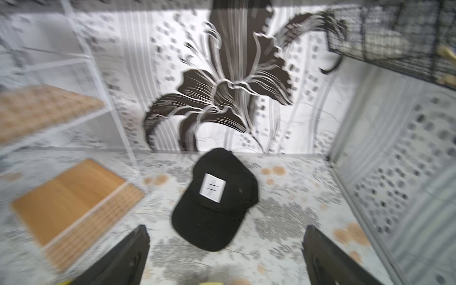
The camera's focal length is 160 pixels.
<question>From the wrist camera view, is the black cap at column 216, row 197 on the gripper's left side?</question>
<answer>yes</answer>
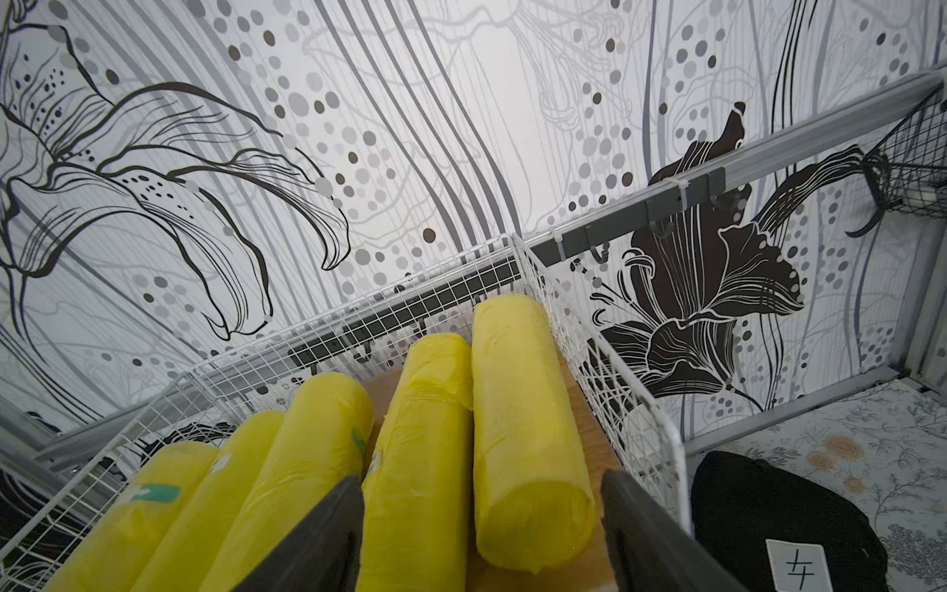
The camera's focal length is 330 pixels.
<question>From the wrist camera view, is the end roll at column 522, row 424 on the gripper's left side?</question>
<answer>no</answer>
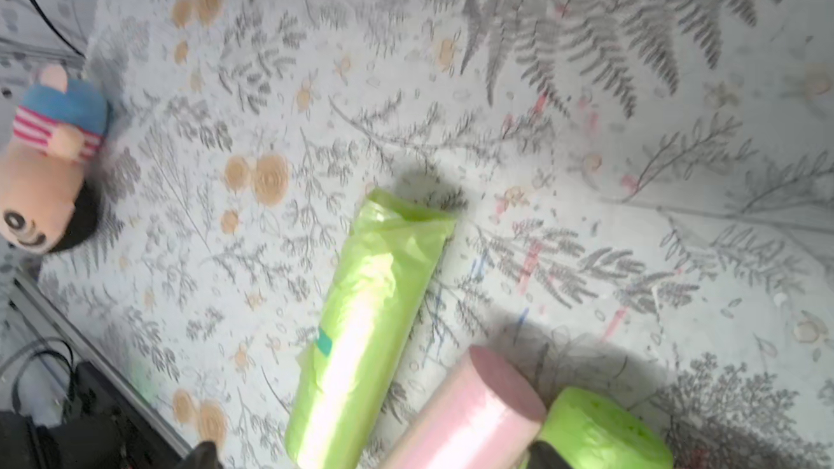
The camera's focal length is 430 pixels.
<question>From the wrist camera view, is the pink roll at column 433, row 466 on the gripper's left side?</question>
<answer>no</answer>
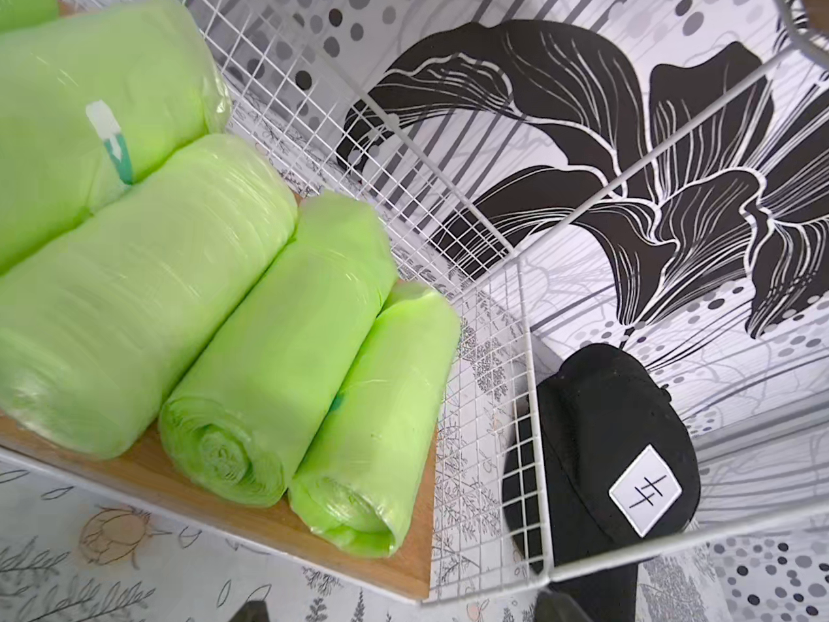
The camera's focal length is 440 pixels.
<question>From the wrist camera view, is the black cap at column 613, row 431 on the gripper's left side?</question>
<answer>no</answer>
